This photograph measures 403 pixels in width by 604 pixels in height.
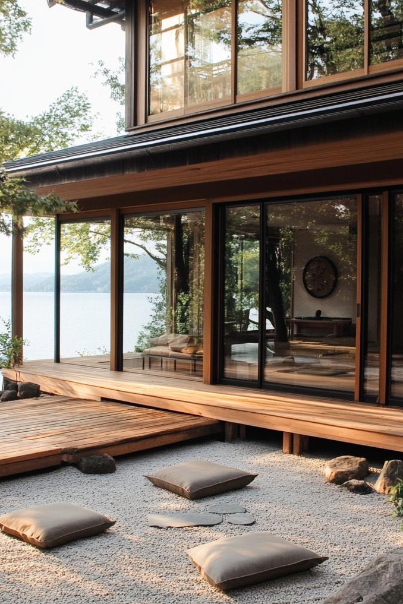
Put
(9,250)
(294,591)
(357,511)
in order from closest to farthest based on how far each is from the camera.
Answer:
(294,591)
(357,511)
(9,250)

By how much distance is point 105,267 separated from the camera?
9.12 metres

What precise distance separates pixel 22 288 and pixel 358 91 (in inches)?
242

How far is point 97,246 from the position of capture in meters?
9.24

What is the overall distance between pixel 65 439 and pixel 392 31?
211 inches

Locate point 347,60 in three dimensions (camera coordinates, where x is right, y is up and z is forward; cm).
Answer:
(162, 268, 730)

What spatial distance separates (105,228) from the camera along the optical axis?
918 centimetres

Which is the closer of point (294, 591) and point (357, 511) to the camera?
point (294, 591)

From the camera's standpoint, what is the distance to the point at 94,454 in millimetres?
5621

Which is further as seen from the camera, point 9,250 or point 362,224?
point 9,250

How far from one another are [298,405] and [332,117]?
2.85 m

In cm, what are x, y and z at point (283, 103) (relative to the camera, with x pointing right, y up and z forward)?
(95, 230, 757)

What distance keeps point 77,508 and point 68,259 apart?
6.01m

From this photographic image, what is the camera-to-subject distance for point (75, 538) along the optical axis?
3786 millimetres

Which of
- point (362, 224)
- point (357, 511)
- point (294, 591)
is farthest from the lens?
point (362, 224)

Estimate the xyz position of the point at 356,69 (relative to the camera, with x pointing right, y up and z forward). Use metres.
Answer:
(1.70, 2.56, 7.22)

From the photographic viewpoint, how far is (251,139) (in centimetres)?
535

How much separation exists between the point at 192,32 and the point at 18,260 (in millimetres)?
4346

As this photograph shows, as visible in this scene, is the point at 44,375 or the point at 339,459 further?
the point at 44,375

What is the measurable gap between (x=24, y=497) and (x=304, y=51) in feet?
19.0

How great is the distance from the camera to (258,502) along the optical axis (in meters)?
4.68

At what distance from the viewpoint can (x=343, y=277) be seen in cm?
659

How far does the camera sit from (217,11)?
27.3 ft
